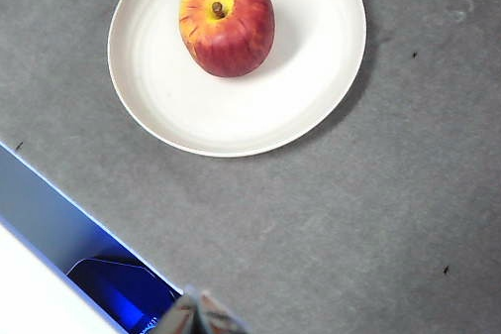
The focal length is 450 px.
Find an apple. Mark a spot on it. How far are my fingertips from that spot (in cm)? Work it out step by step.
Where the fingertips would meet: pixel (196, 302), depth ≈ 13.4 cm
Apple: pixel (228, 25), depth ≈ 30.5 cm
Forward = object depth - fingertip depth = 30.5 - 13.4 = 17.1 cm
Right of the fingertips ≈ 2.1 cm
Down from the fingertips ≈ -15.6 cm
Total distance = √(forward² + right² + down²) = √(17.1² + 2.1² + (-15.6)²) = 23.2 cm
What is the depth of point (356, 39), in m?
0.333
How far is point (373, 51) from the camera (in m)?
0.352
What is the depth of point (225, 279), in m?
0.332
